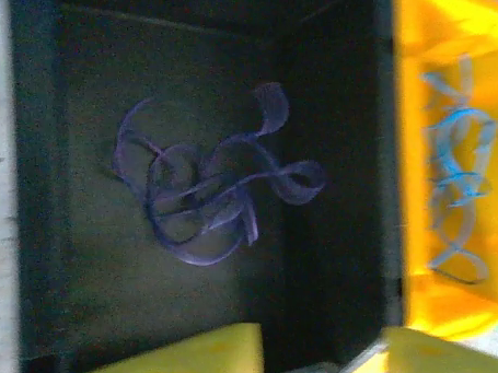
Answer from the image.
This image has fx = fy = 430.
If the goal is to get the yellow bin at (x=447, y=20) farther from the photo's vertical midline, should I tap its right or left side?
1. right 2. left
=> 2.
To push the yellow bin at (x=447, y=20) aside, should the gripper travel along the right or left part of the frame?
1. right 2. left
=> 1.
